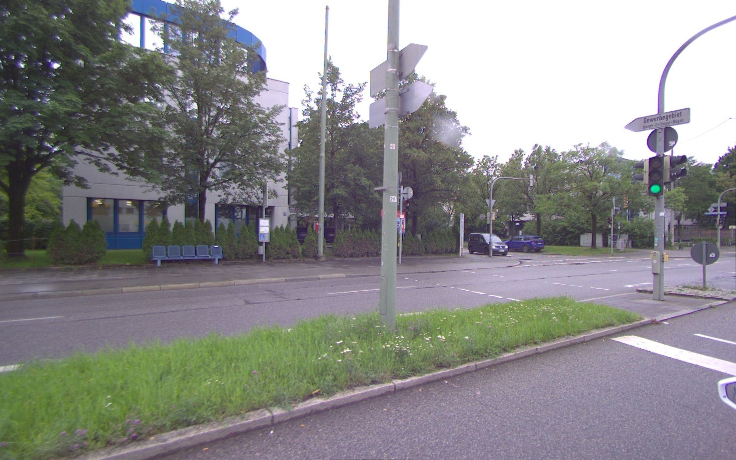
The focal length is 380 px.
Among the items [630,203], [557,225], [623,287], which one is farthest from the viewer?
[557,225]

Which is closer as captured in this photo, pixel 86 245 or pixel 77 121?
pixel 77 121

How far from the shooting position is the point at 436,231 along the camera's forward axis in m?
24.3

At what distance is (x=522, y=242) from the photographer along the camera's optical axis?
126 feet

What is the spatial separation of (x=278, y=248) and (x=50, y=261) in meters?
8.47

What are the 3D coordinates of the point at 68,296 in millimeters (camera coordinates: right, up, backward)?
(-7465, -1520, -9334)

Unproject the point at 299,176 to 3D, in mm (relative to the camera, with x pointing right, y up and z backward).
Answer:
(-3694, 2811, -19686)

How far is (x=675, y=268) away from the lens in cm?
1661

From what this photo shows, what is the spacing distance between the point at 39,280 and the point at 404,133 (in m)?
12.1

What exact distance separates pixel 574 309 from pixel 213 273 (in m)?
11.5

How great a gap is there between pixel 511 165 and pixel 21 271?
42.0m

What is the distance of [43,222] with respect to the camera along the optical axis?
66.4 feet

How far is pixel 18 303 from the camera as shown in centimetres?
861

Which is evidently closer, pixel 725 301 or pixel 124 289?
pixel 725 301

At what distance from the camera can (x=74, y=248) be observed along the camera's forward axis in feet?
45.8

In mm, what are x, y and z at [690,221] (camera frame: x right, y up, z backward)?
(55224, 1919, -65093)

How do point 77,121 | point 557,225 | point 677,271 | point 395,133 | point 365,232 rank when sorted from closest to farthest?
point 395,133 → point 77,121 → point 677,271 → point 365,232 → point 557,225

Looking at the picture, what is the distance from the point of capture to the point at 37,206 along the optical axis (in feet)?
122

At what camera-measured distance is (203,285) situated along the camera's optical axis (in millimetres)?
11352

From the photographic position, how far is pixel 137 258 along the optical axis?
49.9 ft

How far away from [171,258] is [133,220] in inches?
357

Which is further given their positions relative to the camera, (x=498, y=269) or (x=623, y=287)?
(x=498, y=269)

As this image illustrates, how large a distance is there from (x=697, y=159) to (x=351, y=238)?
51015 mm
